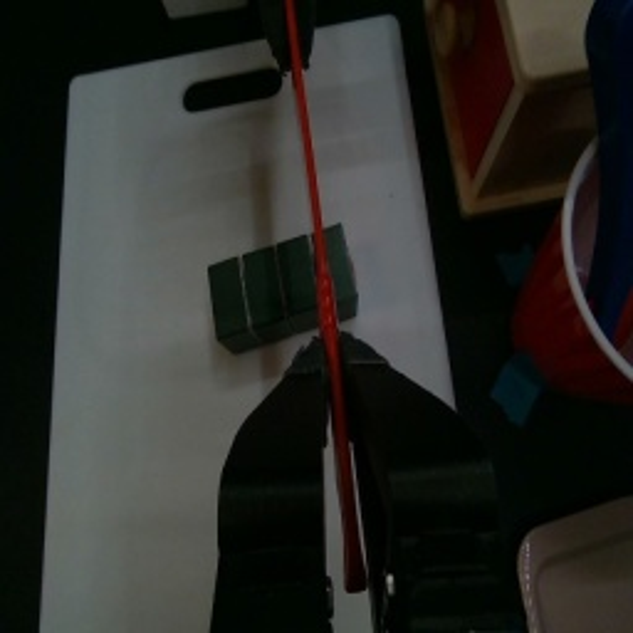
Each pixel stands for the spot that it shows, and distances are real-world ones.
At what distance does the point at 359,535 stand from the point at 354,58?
0.267 m

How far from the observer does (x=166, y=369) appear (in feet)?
0.844

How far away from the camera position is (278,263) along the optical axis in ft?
0.758

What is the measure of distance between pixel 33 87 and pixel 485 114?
33.5cm

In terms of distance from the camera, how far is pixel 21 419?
10.10 inches

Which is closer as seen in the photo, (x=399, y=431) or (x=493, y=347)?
(x=399, y=431)

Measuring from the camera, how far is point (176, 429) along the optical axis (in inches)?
9.84

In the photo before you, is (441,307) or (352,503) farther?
(441,307)

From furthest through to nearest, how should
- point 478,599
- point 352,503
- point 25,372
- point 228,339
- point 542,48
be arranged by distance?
point 25,372 → point 228,339 → point 542,48 → point 352,503 → point 478,599

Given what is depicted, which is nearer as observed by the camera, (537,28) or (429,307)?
(537,28)

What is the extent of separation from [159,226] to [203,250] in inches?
1.45

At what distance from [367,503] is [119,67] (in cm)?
31.7

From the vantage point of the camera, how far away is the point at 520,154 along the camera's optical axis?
0.221 meters

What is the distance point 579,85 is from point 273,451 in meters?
0.192

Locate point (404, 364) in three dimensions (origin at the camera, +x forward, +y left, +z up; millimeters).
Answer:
(250, -55, -23)

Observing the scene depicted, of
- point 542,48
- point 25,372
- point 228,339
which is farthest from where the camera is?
point 25,372

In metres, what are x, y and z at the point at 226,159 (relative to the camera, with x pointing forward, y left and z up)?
(0.282, 0.068, 0.086)

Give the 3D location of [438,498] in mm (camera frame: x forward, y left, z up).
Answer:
(72, -22, -25)

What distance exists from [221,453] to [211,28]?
244mm

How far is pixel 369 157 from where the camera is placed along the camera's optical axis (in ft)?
0.907

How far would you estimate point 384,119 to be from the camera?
28.1cm

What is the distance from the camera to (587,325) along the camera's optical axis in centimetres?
15.2

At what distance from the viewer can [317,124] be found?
0.283 metres
